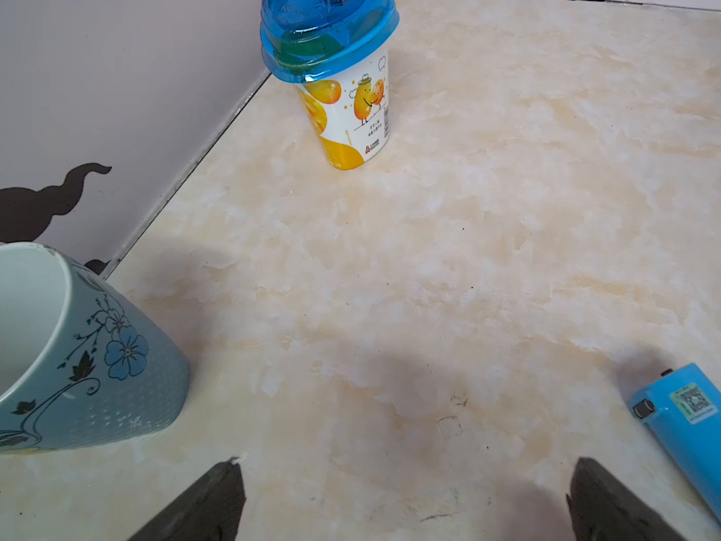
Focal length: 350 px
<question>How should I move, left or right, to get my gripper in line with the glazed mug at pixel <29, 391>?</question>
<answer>left</answer>
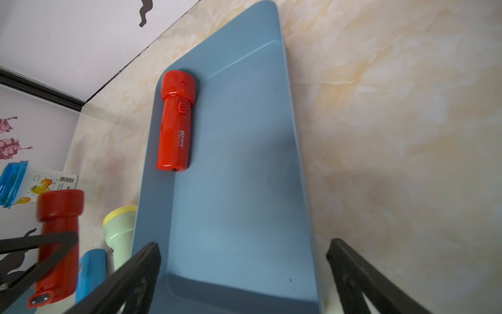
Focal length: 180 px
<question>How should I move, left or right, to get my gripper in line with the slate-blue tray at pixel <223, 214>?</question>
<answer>left</answer>
